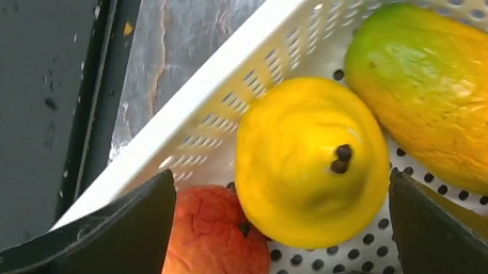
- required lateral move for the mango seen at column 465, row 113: Right
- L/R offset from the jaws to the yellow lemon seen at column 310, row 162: 1.0 cm to the right
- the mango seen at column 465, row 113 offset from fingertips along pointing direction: 2.9 cm
